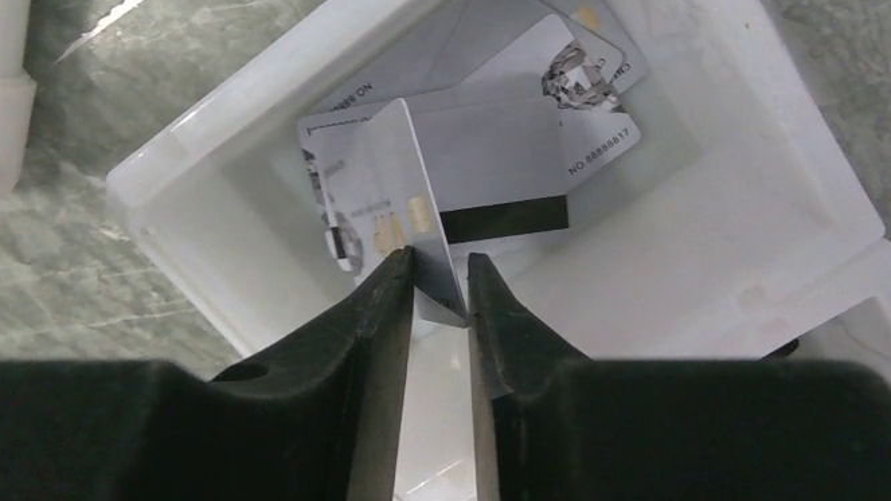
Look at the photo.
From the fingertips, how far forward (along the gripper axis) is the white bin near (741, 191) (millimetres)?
about 30 mm
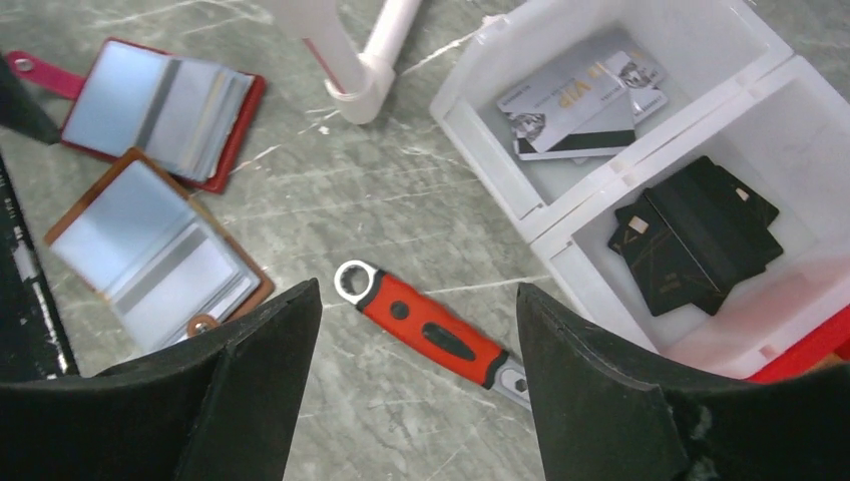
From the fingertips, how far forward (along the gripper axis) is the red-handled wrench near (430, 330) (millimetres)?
about 62 mm
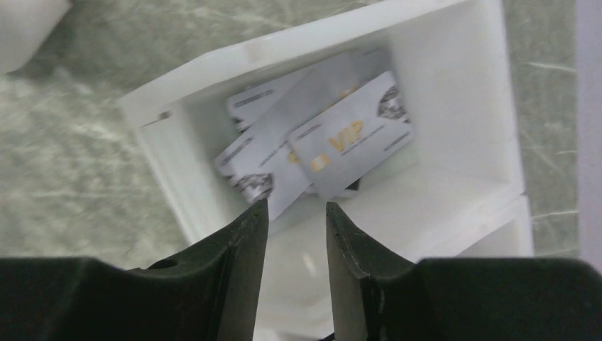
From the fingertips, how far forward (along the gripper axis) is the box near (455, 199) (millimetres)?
about 19 mm
